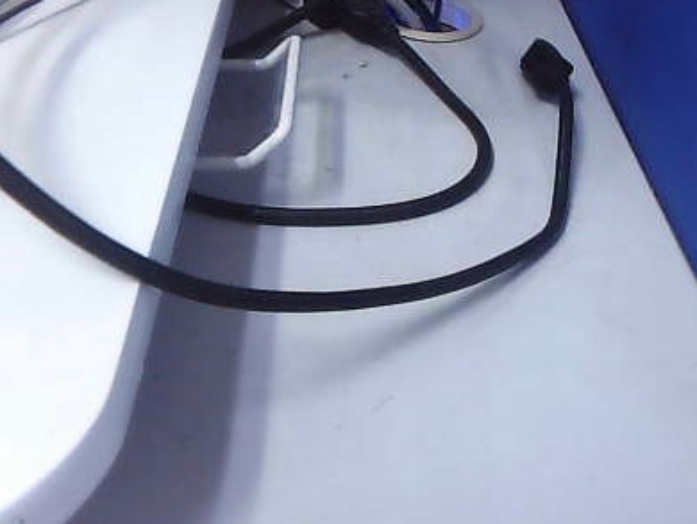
Comparing the spot at pixel (163, 120) and the spot at pixel (290, 310), the smaller distance from the camera belongs to the spot at pixel (290, 310).
The 3D distance between the spot at pixel (290, 310) and the spot at pixel (163, 120) comes to 0.083 meters.
Between the spot at pixel (524, 435) and the spot at pixel (444, 249), the one closer to the camera is the spot at pixel (524, 435).
In this photo, of the spot at pixel (238, 381) and the spot at pixel (49, 360), the one closer to the camera is the spot at pixel (49, 360).
From the lens, the spot at pixel (156, 481) is about 0.232 meters away.
